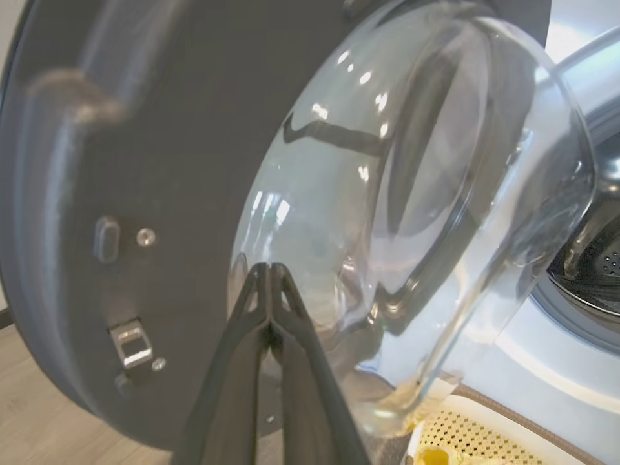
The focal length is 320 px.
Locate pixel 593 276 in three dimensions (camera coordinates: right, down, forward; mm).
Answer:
(345, 54, 418)

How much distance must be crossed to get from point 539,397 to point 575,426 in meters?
0.058

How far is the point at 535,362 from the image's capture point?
18.84 inches

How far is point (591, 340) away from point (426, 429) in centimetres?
26.7

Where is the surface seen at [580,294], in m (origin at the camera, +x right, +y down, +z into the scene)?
(0.338, 0.077, 0.429)

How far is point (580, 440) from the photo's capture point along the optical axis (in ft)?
1.566

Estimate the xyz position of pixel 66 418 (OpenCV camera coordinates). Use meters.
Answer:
(-0.429, 0.331, 0.505)

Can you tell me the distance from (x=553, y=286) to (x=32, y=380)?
88.0 cm

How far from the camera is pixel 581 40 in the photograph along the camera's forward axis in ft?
1.055

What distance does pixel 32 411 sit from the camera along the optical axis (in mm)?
498

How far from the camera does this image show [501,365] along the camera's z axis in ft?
1.633

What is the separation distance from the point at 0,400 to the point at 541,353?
2.929 ft

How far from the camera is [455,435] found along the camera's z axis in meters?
0.531

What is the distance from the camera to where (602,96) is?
335 millimetres

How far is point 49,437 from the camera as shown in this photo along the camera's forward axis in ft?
1.551

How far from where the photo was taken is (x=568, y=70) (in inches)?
13.32
